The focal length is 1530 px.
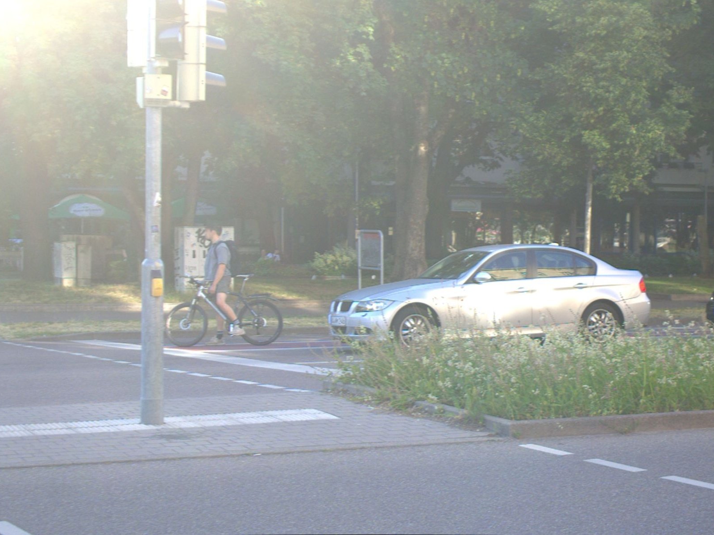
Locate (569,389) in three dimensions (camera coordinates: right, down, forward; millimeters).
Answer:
(1591, 907, 11451)

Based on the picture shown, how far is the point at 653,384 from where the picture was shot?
11.5 m

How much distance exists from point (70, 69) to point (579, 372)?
18.9 meters

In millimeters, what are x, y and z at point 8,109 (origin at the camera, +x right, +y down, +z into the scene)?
(-6724, -3029, 29508)

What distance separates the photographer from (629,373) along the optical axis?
11743 millimetres

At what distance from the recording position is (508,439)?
34.6 feet

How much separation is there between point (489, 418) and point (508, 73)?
21.0 meters

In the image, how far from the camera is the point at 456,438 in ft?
34.9

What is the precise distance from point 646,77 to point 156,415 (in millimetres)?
22209

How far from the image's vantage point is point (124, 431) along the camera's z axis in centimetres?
1089

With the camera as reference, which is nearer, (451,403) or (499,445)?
(499,445)

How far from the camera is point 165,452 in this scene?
9.95m

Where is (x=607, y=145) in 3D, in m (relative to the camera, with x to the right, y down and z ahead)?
(4.77, -2.31, 29.11)

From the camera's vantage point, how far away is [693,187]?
7929 cm

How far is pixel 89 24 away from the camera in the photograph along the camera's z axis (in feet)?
92.3

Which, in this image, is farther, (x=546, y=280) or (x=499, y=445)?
(x=546, y=280)

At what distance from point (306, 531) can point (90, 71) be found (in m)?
21.4

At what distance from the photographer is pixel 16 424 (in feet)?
36.9

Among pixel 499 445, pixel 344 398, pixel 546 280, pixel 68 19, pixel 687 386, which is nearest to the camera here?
pixel 499 445

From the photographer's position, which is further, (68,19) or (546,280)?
(68,19)

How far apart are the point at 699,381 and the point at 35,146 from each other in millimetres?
23681

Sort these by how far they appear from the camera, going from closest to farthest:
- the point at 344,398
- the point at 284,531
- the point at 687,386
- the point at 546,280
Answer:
the point at 284,531 < the point at 687,386 < the point at 344,398 < the point at 546,280

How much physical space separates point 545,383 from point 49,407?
13.7 feet
